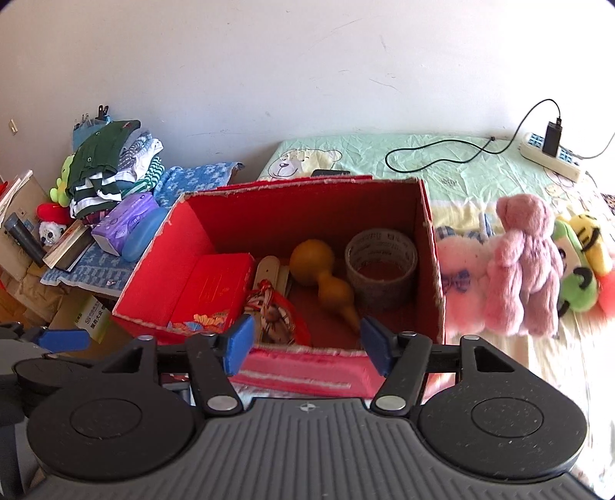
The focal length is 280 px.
Find the distance between the red-white tassel located at <269, 303> and the red gift box located at <216, 292>. [inches] Answer: Approx. 2.6 inches
Distance of the spot at pixel <418, 47> from the lens? [inches] Answer: Approx. 16.5 inches
Estimate the distance between the camera and the tan gourd located at <323, 272>. [inches] Answer: Approx. 12.0 inches
Okay, the red cardboard box located at <299, 370> versus the red-white tassel located at <269, 303>: which one's closer to the camera? Answer: The red cardboard box
